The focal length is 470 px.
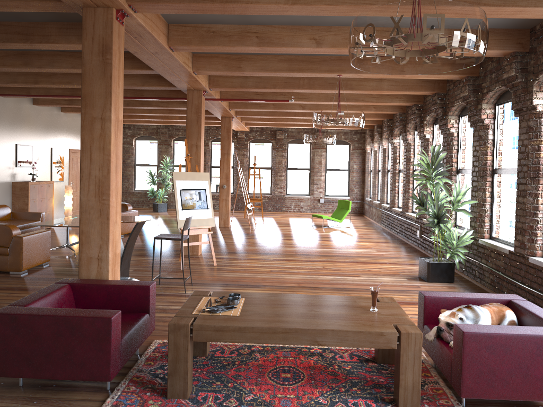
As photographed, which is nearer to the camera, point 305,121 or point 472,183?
point 472,183

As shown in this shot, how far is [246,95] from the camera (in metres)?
10.1

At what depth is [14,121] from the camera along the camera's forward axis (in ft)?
36.2

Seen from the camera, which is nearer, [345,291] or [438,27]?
[438,27]

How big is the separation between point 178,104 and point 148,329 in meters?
8.32

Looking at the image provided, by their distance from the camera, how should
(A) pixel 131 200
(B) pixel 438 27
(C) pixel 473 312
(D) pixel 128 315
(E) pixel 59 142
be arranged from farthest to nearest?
1. (A) pixel 131 200
2. (E) pixel 59 142
3. (D) pixel 128 315
4. (C) pixel 473 312
5. (B) pixel 438 27

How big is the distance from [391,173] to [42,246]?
9040 mm

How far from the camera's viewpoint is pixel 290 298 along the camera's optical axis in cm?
399

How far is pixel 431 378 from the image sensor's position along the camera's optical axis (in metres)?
3.71

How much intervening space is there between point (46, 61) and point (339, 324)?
20.7ft

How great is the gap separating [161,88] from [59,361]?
638cm

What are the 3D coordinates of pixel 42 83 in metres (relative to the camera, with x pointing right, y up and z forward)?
(-4.29, 1.84, 8.78)

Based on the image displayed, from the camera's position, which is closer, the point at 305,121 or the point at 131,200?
the point at 305,121

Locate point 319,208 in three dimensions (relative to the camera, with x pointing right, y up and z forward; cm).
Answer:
(183, -100, 1788)

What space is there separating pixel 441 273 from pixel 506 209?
133cm

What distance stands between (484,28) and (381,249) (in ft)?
25.9

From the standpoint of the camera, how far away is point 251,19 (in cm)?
550

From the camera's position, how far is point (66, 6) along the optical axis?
4.42 meters

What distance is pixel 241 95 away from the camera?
398 inches

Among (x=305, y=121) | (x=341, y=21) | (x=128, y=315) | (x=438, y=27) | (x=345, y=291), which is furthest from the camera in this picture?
(x=305, y=121)

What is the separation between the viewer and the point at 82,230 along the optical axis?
171 inches

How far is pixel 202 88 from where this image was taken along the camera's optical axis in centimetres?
847

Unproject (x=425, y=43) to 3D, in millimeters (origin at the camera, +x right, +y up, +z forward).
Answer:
(810, 732, 2479)
